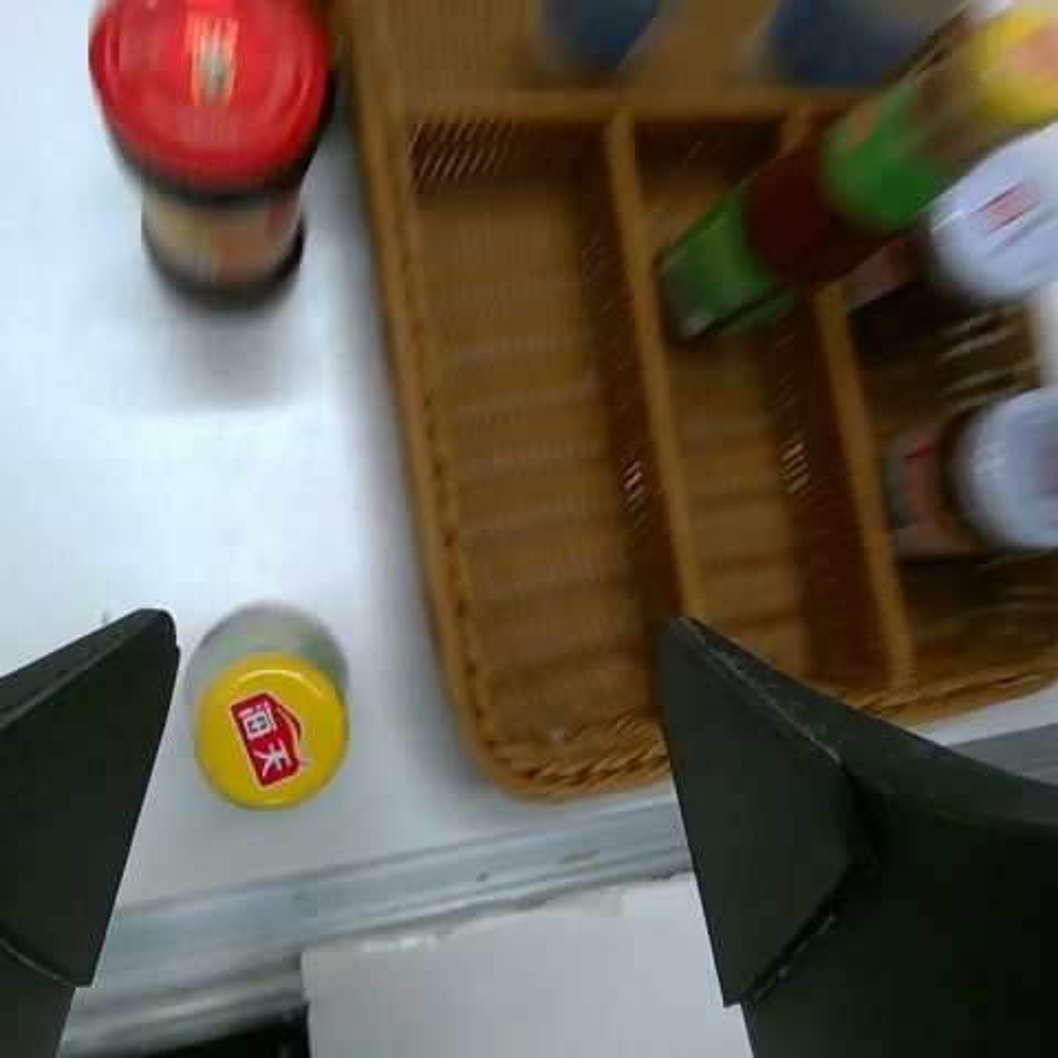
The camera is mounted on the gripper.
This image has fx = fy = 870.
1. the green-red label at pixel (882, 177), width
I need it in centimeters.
3.3 centimeters or so.
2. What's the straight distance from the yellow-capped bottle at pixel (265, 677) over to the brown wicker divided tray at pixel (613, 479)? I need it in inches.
Around 9.9 inches, point to point.
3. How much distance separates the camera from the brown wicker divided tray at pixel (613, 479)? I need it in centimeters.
That's 39.8 centimeters.
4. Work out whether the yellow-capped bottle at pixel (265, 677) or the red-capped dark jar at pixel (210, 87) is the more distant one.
the red-capped dark jar
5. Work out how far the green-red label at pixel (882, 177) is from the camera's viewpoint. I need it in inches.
Close to 10.5 inches.
